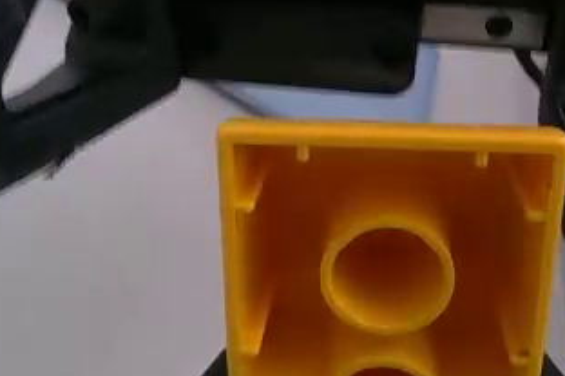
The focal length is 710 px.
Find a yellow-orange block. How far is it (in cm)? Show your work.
Location: (392, 250)
Edges: (229, 338), (544, 338)
Apparent size = 544 − 229 = 315 px
Actual size ≈ 3.2 cm
Distance = focal length × actual size / apparent size = 710 × 3.2 / 315 = 7.2 cm
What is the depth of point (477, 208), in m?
0.07
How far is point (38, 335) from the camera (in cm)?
30.9
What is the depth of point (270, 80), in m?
0.16
